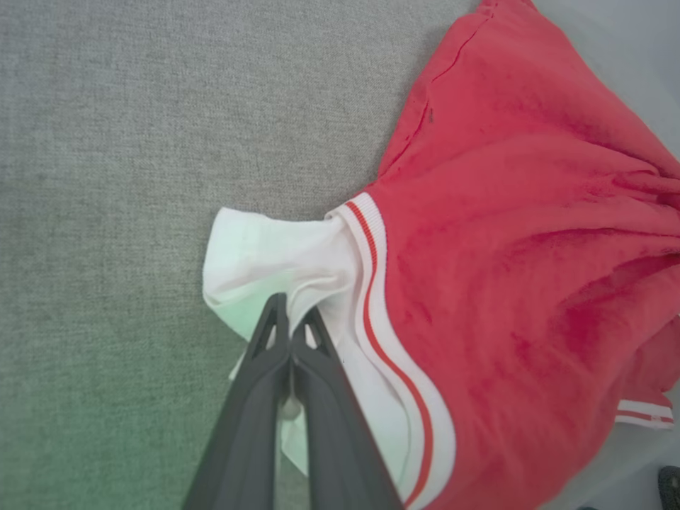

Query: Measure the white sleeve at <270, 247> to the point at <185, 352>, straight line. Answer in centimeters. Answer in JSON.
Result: {"estimate_cm": 4.5}
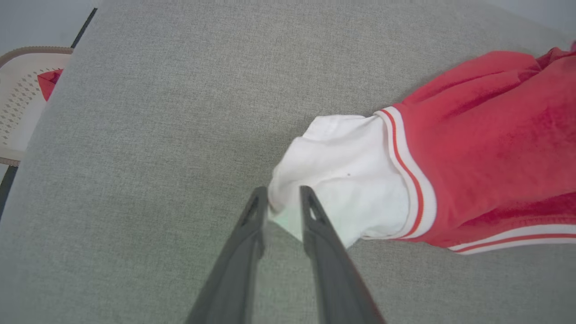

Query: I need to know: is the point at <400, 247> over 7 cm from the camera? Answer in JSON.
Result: {"estimate": true}
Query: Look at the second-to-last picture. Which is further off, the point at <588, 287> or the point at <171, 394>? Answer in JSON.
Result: {"estimate": "point at <588, 287>"}
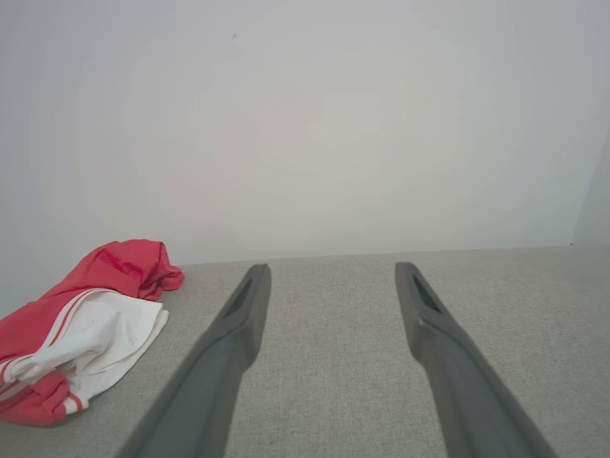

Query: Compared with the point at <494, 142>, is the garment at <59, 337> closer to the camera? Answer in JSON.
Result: {"estimate": true}
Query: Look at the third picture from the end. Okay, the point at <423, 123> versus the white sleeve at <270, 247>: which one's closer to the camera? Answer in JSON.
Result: {"estimate": "white sleeve at <270, 247>"}
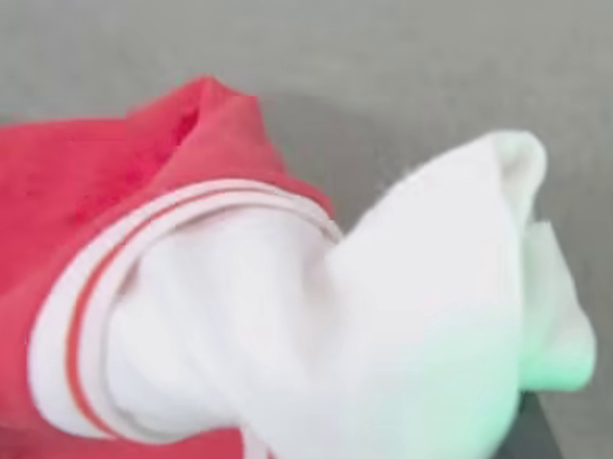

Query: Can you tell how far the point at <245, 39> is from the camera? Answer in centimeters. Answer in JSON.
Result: {"estimate_cm": 37.6}
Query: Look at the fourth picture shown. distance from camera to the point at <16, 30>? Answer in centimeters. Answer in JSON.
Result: {"estimate_cm": 42.7}
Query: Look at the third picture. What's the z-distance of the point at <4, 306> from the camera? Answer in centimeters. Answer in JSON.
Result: {"estimate_cm": 72.3}
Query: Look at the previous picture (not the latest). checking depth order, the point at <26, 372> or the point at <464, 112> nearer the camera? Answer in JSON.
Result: {"estimate": "point at <26, 372>"}
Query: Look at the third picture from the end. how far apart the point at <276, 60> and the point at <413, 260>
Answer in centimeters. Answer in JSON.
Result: {"estimate_cm": 22.5}
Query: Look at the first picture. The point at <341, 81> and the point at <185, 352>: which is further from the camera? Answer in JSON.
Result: {"estimate": "point at <341, 81>"}
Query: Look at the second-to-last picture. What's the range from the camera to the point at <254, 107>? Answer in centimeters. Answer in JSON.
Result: {"estimate_cm": 55.8}
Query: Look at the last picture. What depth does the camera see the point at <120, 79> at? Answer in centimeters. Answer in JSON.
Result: {"estimate_cm": 38.6}
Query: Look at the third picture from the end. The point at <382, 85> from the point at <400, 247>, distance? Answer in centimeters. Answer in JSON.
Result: {"estimate_cm": 15.4}
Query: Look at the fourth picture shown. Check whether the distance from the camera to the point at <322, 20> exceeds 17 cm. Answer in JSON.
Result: {"estimate": true}
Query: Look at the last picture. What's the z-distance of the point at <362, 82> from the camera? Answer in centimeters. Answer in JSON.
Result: {"estimate_cm": 34.3}
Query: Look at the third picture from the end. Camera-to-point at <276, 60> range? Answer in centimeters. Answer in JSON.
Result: {"estimate_cm": 23.0}
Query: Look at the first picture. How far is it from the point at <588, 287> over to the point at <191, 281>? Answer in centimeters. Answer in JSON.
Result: {"estimate_cm": 20.8}
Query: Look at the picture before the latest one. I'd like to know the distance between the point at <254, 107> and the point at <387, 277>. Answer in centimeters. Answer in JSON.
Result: {"estimate_cm": 37.7}
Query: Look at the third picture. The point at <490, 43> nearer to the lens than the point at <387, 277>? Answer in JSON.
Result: {"estimate": false}
